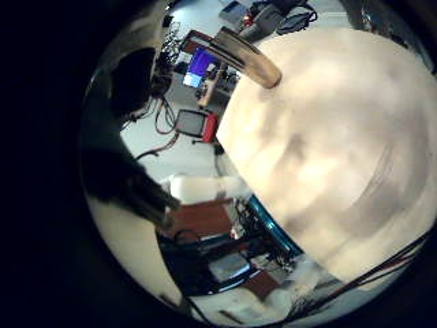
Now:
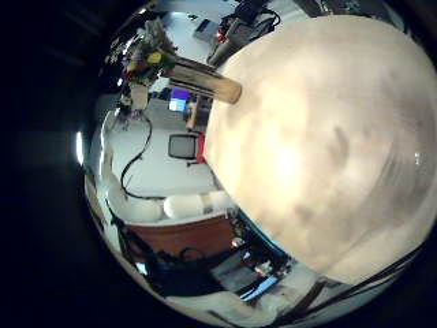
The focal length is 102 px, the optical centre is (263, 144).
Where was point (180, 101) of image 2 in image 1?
[196, 77]
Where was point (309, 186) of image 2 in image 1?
[349, 188]
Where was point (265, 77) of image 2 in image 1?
[316, 70]
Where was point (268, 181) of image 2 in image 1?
[306, 177]
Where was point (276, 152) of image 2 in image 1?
[322, 150]
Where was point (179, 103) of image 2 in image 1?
[194, 78]
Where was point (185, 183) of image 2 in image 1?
[186, 160]
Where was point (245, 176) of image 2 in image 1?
[275, 168]
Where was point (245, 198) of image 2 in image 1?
[269, 190]
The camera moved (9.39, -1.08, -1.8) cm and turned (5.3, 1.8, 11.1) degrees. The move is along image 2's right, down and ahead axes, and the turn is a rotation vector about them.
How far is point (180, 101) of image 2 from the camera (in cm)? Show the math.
Same point in image 1: (196, 77)
Lens distortion: too large to triangulate
Depth ≈ 159.1 cm
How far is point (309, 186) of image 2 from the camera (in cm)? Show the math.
Same point in image 1: (349, 188)
Lens distortion: too large to triangulate
Depth ≈ 16.5 cm
